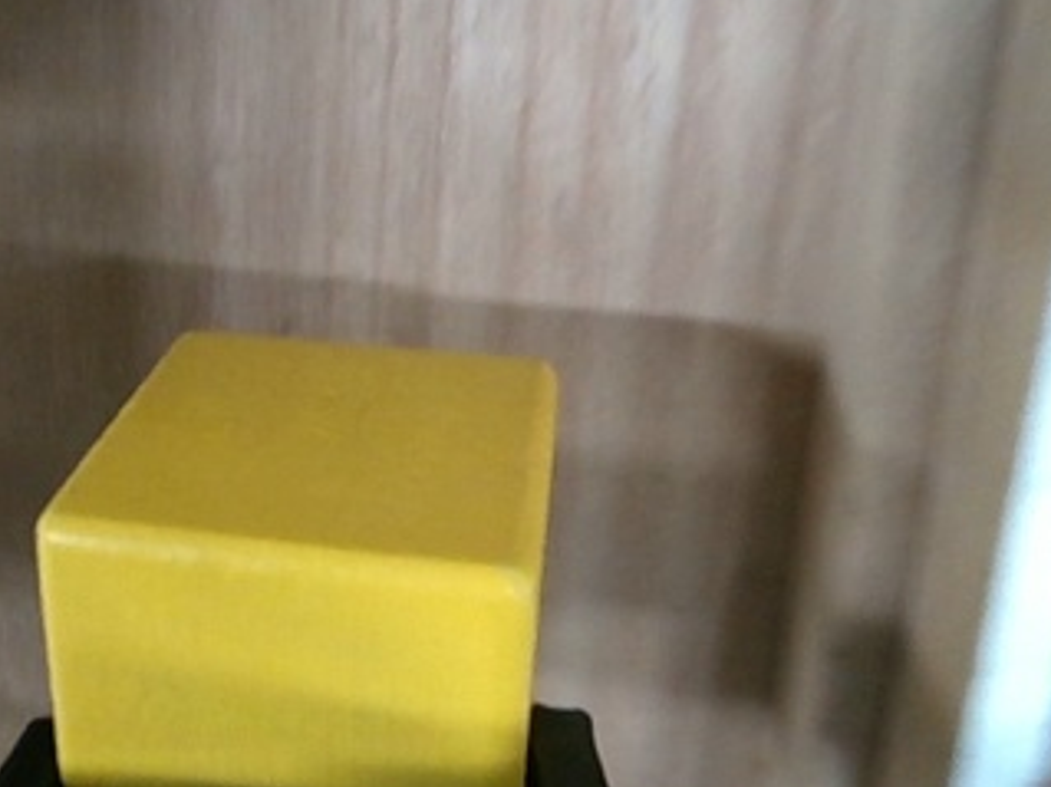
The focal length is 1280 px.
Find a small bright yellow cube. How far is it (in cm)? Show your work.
Position in the image: (291, 558)
Edge pixels: (43, 611), (532, 656)
Size in the image = √((532 − 43)² + (656 − 611)²) = 491 px
Real size ≈ 5.0 cm
Depth = focal length × real size / size in the image = 1280 × 5.0 / 491 = 13.0 cm
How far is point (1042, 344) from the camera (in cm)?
13.3
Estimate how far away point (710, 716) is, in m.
0.22
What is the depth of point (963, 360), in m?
0.16
